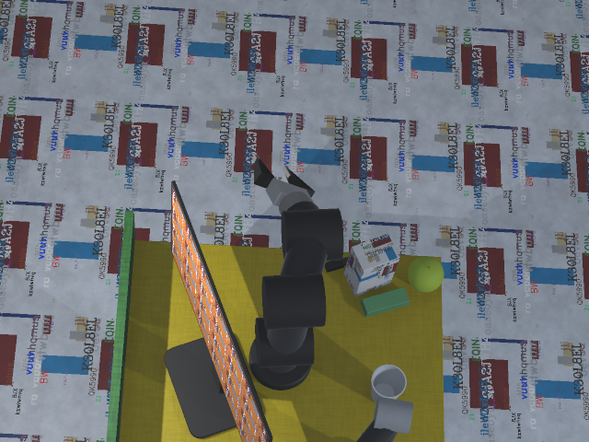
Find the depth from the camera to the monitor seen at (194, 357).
Maybe 3.26 m.
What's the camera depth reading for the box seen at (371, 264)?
Around 3.22 m.
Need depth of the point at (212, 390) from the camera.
Roughly 3.23 m.
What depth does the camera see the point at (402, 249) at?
That's 4.35 m.
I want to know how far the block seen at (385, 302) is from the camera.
I'd estimate 3.33 m.
